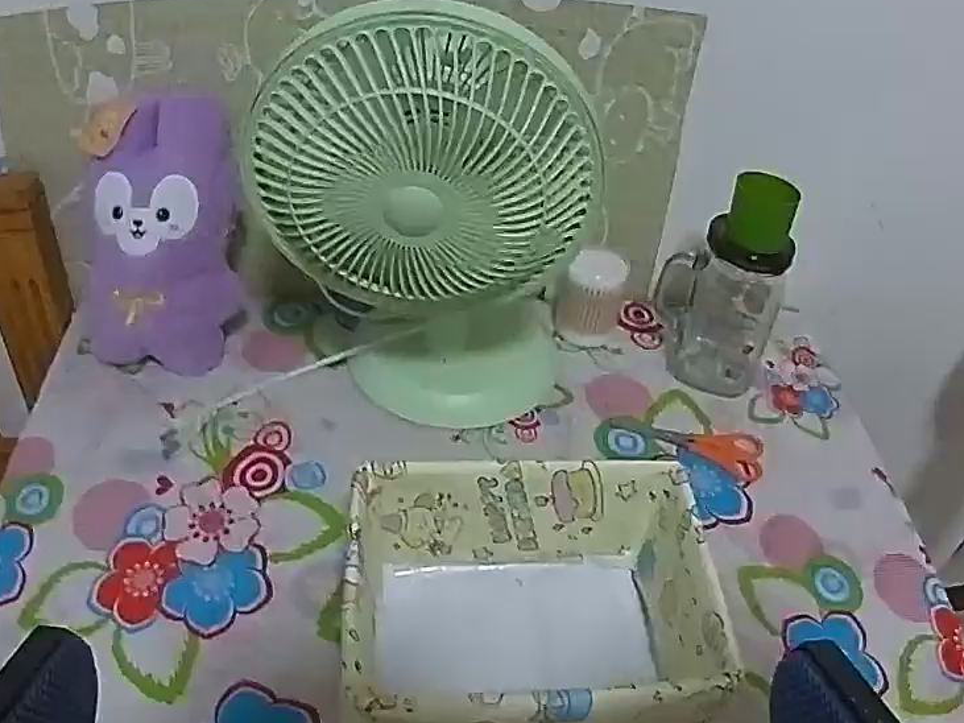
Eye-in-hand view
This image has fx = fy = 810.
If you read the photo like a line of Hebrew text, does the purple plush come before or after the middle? after
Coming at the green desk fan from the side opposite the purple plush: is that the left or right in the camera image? right
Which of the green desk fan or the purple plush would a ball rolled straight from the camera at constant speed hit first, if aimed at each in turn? the green desk fan
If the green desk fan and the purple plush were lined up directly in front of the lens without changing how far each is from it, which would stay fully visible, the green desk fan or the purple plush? the green desk fan
